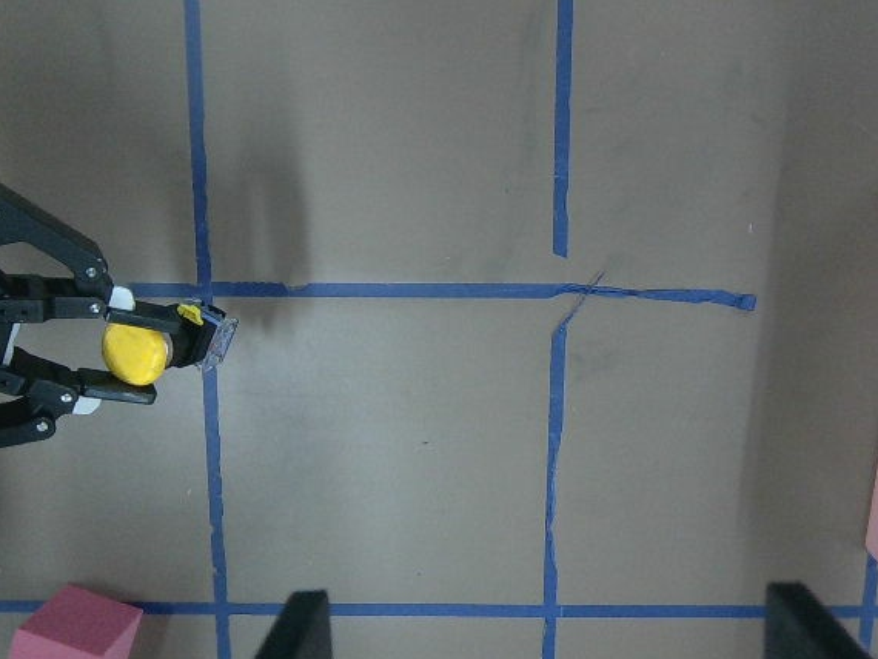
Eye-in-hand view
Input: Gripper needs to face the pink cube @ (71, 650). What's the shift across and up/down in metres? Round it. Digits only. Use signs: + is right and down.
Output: [-0.29, 0.17]
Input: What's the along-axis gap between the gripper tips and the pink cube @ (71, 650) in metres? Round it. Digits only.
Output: 0.28
